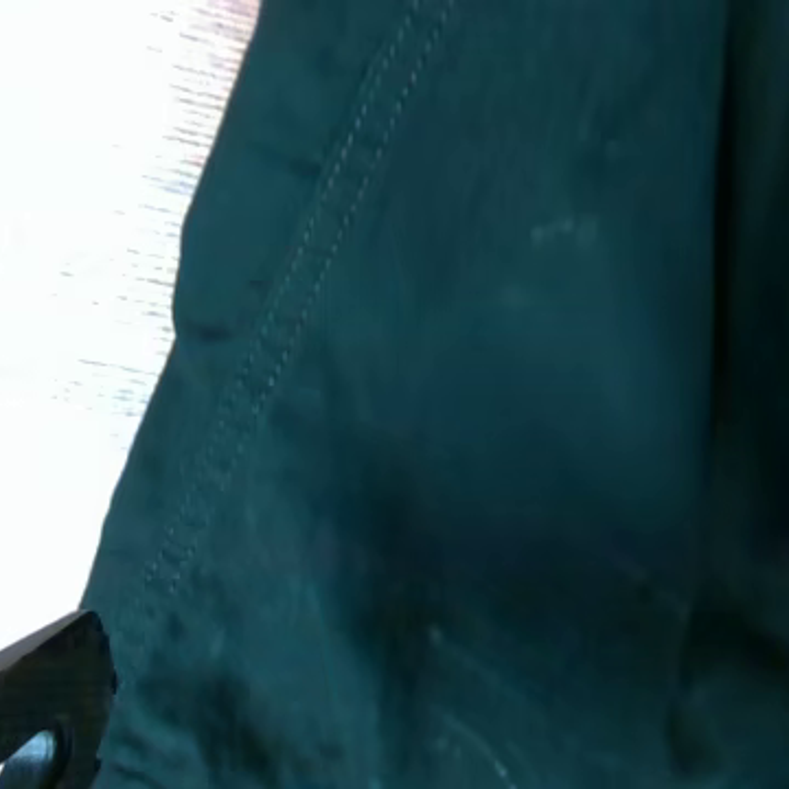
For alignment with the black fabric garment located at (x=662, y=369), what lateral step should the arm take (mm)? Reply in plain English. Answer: The left-right offset of the black fabric garment located at (x=662, y=369) with respect to the end effector is 52 millimeters to the right.
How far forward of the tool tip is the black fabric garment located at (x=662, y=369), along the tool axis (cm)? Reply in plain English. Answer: The approach-axis offset between the TCP and the black fabric garment located at (x=662, y=369) is 9.7 centimeters.
